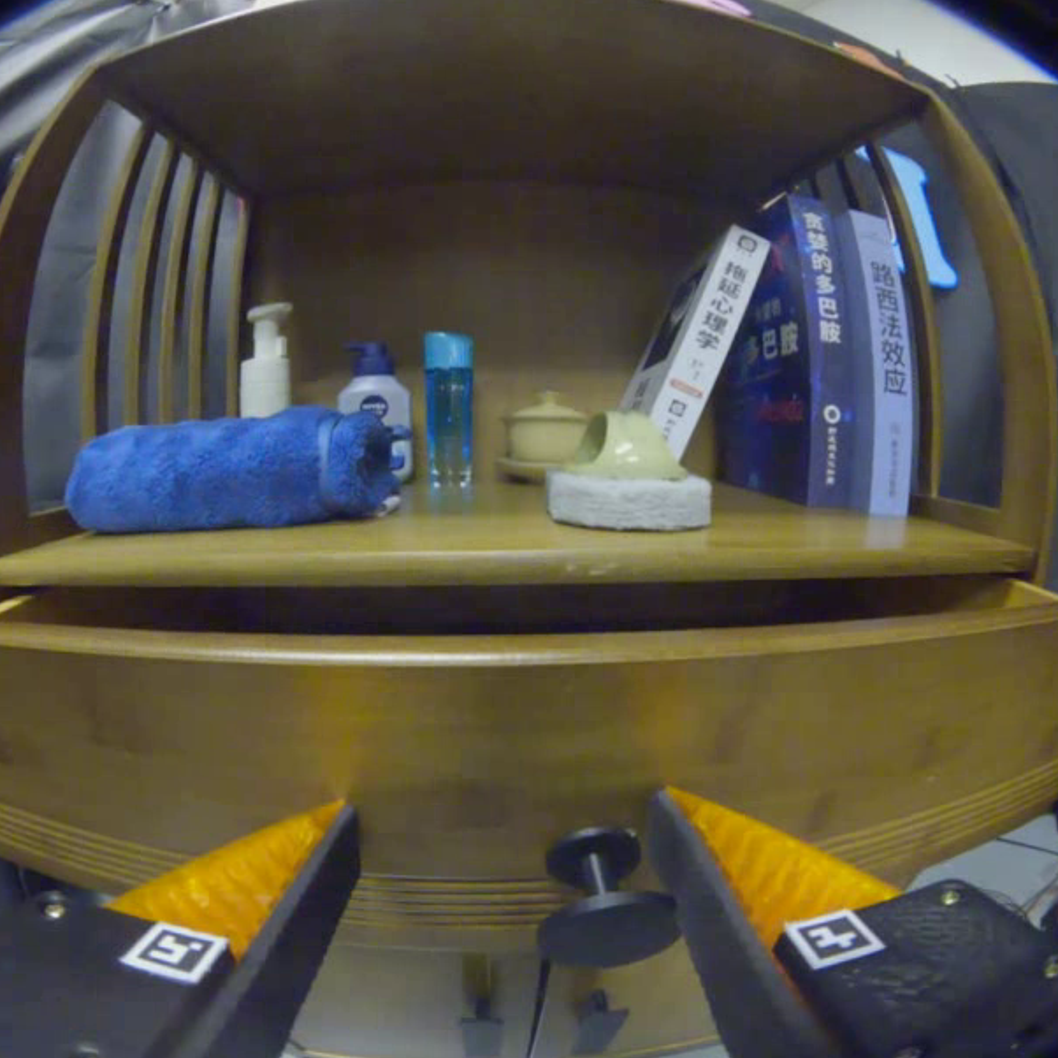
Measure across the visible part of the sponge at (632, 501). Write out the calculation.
True span ≈ 7.2 cm
Opposite edges: (548, 499), (708, 504)
Apparent span = √((708 - 548)² + (504 - 499)²) = 160 px
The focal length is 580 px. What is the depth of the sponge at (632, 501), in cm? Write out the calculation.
Distance = focal length × true span / apparent span = 580 × 7.2 / 160 = 26.1 cm
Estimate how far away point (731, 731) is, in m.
0.139
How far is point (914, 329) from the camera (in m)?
0.275
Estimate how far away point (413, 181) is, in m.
0.436
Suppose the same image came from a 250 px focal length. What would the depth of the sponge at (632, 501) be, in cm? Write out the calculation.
Distance = focal length × true span / apparent span = 250 × 7.2 / 160 = 11.2 cm
